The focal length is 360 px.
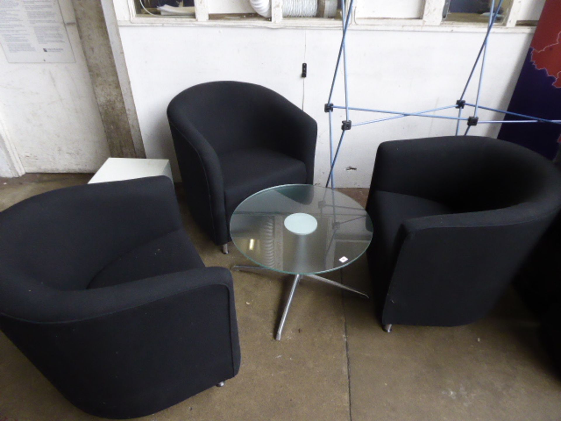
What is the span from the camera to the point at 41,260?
1.21 metres

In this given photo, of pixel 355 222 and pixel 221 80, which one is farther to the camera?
pixel 221 80

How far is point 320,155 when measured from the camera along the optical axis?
2.74 metres

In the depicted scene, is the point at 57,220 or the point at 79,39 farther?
the point at 79,39

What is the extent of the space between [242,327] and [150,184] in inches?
31.3

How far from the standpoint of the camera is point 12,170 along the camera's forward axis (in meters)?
2.86

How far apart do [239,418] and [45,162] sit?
257 cm

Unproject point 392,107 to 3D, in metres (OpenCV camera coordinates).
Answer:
(0.78, -0.71, 2.54)

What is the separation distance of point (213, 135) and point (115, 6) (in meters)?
0.91

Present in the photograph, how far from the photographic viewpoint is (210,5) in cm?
232

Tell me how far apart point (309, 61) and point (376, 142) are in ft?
2.53

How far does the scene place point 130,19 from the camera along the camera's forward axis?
7.11ft

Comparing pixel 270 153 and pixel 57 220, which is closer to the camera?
pixel 57 220

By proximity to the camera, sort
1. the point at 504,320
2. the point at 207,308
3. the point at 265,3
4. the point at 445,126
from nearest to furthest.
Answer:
the point at 207,308, the point at 504,320, the point at 265,3, the point at 445,126

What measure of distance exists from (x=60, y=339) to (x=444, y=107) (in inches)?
95.8

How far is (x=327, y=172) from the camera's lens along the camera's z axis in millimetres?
2820

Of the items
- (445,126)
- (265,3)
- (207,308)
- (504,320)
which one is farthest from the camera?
(445,126)

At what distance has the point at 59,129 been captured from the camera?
2.76 m

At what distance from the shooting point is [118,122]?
2635 millimetres

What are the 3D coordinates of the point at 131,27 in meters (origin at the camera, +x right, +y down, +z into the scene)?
(-0.90, -1.10, 2.20)

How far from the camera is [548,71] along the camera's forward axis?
214 centimetres

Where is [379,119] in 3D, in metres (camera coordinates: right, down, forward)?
(0.68, -0.62, 2.51)

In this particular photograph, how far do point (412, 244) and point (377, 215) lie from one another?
503 millimetres
